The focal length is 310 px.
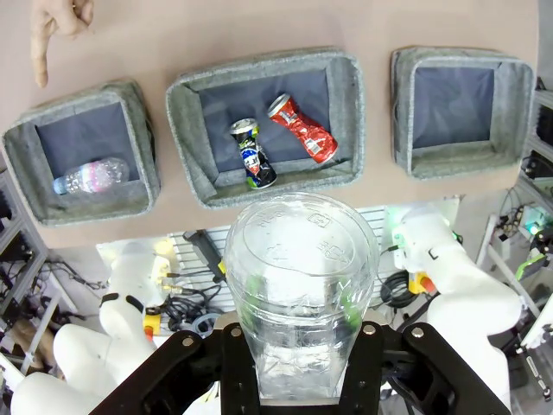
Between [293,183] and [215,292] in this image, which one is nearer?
[293,183]

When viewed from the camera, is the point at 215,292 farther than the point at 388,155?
Yes

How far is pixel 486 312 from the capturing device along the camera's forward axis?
510mm

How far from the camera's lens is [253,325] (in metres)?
0.10

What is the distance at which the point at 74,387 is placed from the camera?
0.40 metres

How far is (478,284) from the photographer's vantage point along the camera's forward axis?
0.58 meters

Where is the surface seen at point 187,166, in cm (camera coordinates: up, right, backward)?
(7.2, -14.6, -47.0)

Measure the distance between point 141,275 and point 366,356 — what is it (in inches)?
30.37

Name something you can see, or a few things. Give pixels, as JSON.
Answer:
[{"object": "clear plastic cup", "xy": [301, 252]}]

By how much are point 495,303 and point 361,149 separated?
1.396 ft

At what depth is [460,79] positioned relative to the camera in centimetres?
48.4

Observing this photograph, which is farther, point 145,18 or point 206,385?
point 145,18

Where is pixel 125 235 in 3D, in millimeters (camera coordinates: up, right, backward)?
(-50, -339, -628)

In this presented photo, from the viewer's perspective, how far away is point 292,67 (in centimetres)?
46.5

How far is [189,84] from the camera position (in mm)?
460

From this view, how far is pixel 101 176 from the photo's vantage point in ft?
1.63

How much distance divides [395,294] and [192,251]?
66.9 cm

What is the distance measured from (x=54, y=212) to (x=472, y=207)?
6.988 feet
